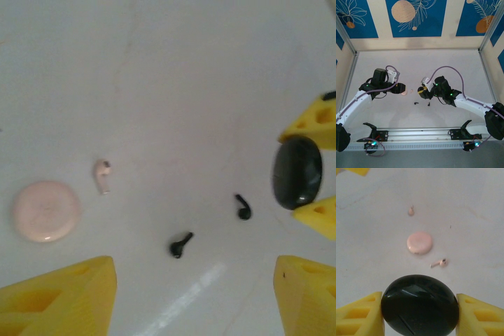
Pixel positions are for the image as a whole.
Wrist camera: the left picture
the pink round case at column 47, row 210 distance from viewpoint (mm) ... 225
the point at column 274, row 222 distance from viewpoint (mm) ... 351
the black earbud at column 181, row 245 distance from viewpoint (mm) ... 280
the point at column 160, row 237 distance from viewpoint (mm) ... 280
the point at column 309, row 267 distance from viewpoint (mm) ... 76
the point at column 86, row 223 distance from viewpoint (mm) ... 253
